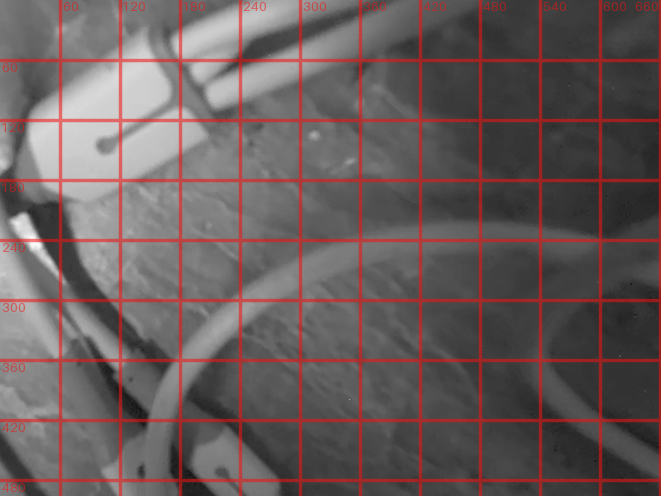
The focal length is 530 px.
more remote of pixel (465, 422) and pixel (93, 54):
Pixel (465, 422)
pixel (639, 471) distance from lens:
0.10m
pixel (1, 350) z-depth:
0.08m
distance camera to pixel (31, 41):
0.07m
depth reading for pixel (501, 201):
0.08m
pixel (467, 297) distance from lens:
0.09m
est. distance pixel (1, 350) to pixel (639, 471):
0.10m
